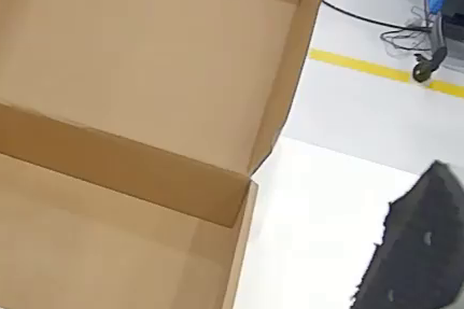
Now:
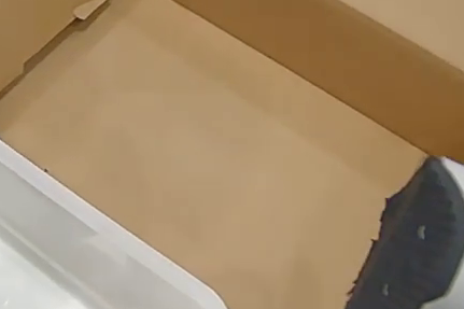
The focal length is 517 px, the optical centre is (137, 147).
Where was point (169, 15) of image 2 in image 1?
[7, 166]
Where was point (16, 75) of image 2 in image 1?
out of view
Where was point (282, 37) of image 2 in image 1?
[87, 163]
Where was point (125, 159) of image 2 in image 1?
out of view
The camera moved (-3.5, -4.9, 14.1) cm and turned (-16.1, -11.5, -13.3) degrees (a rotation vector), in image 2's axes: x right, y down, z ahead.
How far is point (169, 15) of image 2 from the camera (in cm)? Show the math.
In image 1: (7, 166)
Lens distortion: small
Corrected for the turn = (7, 166) rotated by (16.1, 11.5, 13.3) degrees = (127, 2)
Disparity in x = 127 − 169 = -42 px
Pixels from centre = 127 − 137 = -10 px
Depth = (focal length × move right − pixels from centre × move ahead) ÷ disparity = (517 × (-3.5) − (-10) × 14.1) ÷ (-42) = (-1809.5 − (-141)) ÷ (-42) = -1668.5 ÷ (-42) = 39.7 cm
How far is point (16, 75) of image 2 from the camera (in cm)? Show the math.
In image 1: out of view, so can't triangulate
Depth by eye ≈ 34.8 cm
